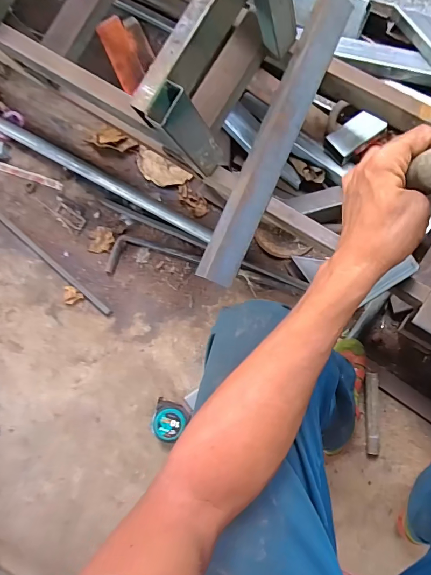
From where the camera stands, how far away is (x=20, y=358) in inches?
41.77

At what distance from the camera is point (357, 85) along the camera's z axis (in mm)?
675

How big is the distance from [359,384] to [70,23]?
0.873 metres

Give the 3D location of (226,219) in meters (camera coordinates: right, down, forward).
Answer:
(0.030, -0.111, 0.692)

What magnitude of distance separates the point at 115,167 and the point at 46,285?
331 mm

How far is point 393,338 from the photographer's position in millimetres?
757

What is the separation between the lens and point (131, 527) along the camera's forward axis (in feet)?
0.917

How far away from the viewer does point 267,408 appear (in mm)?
304

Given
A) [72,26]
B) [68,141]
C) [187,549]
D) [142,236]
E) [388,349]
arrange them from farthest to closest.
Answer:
1. [68,141]
2. [142,236]
3. [72,26]
4. [388,349]
5. [187,549]

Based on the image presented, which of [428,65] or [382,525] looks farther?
[428,65]

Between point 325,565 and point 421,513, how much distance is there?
32.4 centimetres

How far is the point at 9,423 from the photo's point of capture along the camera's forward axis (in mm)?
1030

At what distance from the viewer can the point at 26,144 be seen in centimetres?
112.5

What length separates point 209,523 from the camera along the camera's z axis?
302 mm

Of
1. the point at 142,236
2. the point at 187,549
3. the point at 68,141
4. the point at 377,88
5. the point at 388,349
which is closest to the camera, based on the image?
the point at 187,549

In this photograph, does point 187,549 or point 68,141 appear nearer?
point 187,549

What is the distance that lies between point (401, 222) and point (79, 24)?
79.0cm

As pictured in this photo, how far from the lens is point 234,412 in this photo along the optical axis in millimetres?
308

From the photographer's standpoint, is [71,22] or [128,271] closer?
[71,22]

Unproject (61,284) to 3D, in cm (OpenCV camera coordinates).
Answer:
(-35.0, 0.6, 103.5)

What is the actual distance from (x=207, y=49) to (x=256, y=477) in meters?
0.593

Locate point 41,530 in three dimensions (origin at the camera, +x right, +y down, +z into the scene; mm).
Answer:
(-410, 608, 1001)

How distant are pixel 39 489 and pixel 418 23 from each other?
135.7 centimetres
